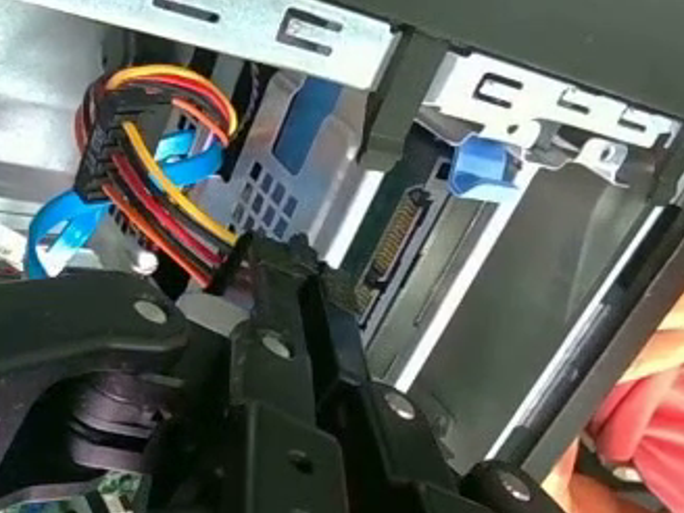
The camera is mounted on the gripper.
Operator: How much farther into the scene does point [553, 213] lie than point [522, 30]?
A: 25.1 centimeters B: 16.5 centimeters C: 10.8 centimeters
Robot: C
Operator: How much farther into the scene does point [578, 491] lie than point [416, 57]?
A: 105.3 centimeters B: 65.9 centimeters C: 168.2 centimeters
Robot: B
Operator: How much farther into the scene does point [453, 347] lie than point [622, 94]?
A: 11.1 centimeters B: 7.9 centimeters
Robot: A
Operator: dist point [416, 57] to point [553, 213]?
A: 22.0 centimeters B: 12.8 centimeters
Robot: B
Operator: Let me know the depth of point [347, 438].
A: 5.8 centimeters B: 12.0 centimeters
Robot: B
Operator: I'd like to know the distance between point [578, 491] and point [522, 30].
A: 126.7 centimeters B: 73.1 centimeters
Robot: B
